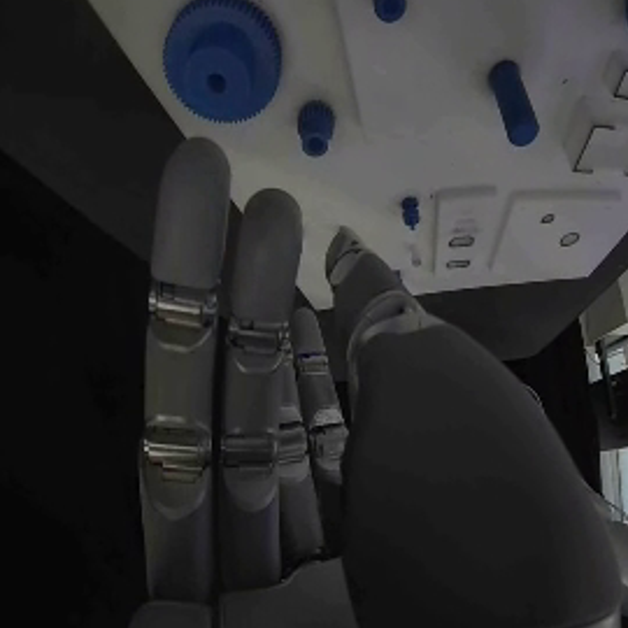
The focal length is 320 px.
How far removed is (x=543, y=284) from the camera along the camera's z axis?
34.2cm

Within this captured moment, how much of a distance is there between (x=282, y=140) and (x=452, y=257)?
7.45 inches

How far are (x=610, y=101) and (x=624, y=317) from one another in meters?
1.408

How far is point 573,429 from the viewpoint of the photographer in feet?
3.660

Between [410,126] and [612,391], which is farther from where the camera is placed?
[612,391]

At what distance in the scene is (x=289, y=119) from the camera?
0.601ft

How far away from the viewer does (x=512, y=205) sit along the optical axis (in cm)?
21.8

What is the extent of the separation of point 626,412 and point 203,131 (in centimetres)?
180.0

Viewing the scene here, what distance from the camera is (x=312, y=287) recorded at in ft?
1.197

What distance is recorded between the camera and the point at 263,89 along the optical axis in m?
0.155

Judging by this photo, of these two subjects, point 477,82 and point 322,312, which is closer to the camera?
point 477,82

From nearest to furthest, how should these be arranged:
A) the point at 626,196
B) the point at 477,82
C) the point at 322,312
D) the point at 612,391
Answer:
the point at 477,82
the point at 626,196
the point at 322,312
the point at 612,391

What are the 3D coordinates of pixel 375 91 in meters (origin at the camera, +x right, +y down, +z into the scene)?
(0.029, -0.096, 0.151)

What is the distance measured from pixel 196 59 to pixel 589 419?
5.764 feet

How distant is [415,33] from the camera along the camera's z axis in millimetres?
122

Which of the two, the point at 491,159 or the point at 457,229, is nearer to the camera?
the point at 491,159

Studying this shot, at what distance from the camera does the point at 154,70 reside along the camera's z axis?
0.150m

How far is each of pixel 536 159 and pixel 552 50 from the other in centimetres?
8.7

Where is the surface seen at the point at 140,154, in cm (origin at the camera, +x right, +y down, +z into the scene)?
(-12.8, -9.4, 20.5)

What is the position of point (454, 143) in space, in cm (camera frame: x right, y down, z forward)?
(9.0, -9.6, 18.8)

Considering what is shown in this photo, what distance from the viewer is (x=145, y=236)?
279 mm

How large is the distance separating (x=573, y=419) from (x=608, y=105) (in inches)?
61.60

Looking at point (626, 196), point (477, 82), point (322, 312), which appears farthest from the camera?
point (322, 312)
